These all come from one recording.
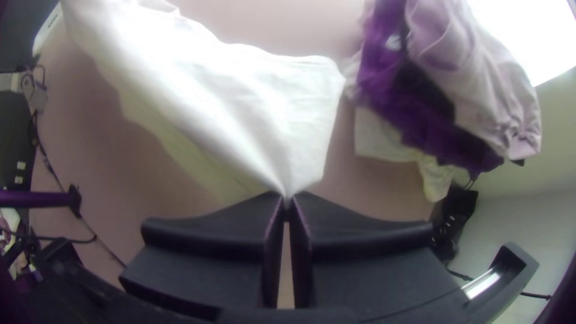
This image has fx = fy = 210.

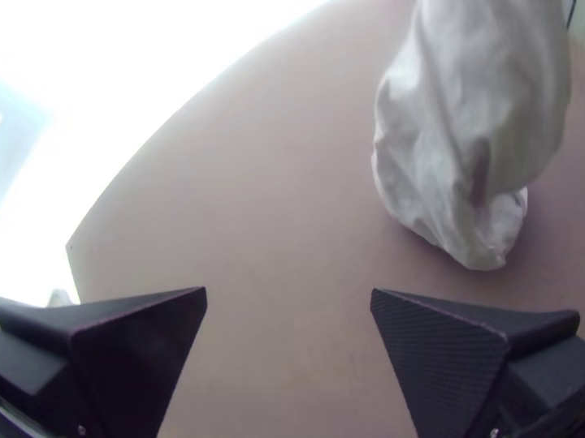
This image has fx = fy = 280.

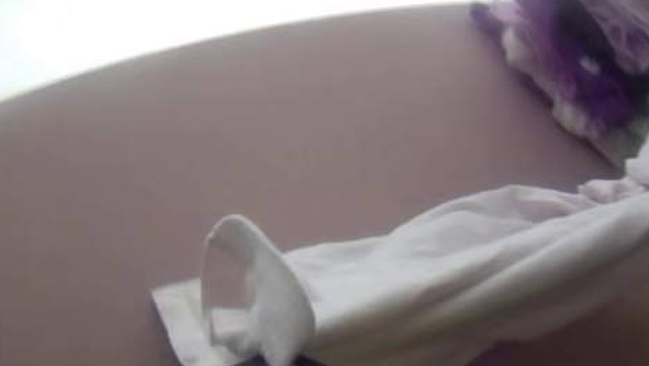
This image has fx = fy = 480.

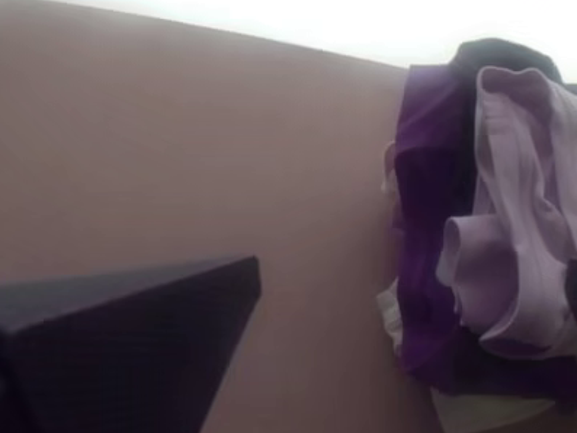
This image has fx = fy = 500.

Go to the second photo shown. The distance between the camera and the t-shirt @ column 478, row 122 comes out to 14 cm.
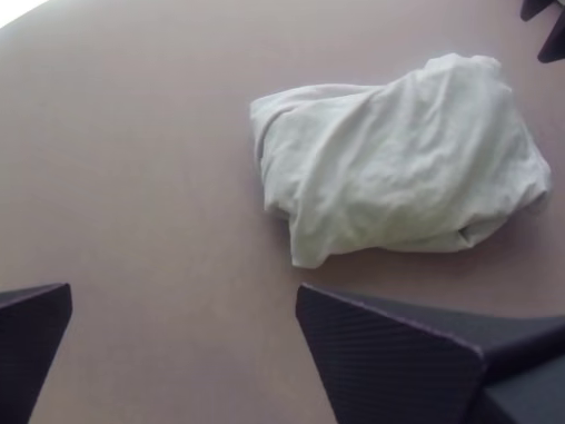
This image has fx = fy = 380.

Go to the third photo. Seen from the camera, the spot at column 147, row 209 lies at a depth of 42 cm.
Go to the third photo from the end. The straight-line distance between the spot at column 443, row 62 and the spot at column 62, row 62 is 54 cm.
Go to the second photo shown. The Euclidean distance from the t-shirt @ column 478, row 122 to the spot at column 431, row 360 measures 15 cm.
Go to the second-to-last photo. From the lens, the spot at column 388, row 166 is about 43 cm away.
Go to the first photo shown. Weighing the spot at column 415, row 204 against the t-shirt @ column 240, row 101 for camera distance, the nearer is the t-shirt @ column 240, row 101.
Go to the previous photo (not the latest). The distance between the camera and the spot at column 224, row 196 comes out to 50 cm.
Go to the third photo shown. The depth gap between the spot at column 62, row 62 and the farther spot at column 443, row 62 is 10 cm.
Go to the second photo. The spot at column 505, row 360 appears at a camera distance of 4 cm.
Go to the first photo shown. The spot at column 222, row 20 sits 32 cm from the camera.
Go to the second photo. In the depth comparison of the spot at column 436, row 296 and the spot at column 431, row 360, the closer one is the spot at column 431, row 360.
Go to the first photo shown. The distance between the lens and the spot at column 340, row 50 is 33 cm.
